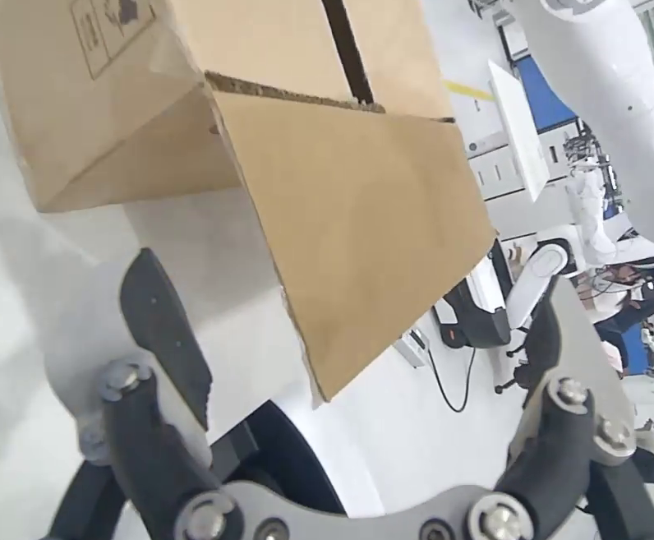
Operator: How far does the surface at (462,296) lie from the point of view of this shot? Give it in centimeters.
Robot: It's about 187 centimeters away.
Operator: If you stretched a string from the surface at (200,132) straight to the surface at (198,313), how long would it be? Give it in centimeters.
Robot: ~15 centimeters
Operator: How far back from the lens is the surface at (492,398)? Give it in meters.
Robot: Roughly 2.48 meters from the viewpoint.
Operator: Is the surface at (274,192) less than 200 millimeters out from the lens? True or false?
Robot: True
